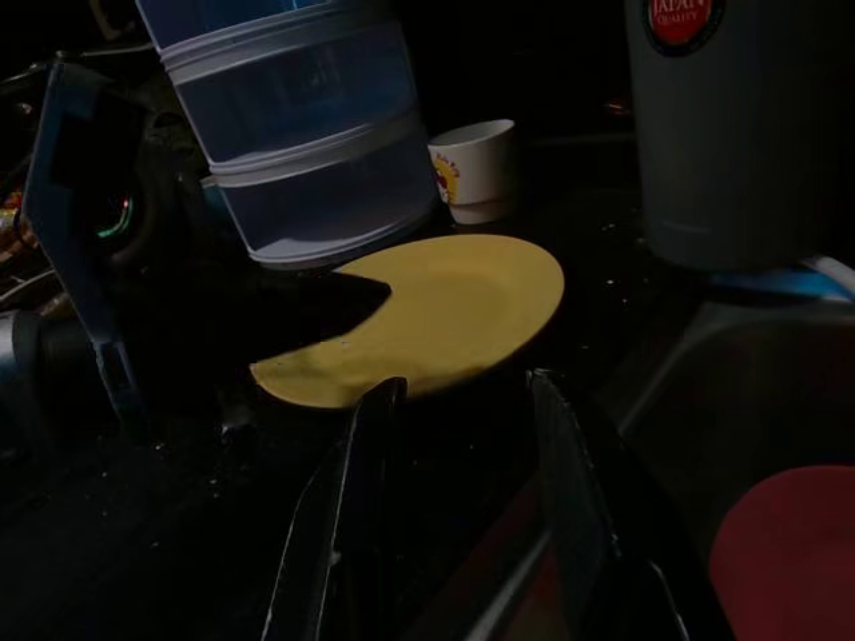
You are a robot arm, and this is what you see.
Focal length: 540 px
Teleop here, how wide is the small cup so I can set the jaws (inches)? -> about 3 in
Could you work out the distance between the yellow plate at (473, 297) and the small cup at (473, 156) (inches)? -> about 7 in
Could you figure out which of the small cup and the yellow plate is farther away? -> the small cup
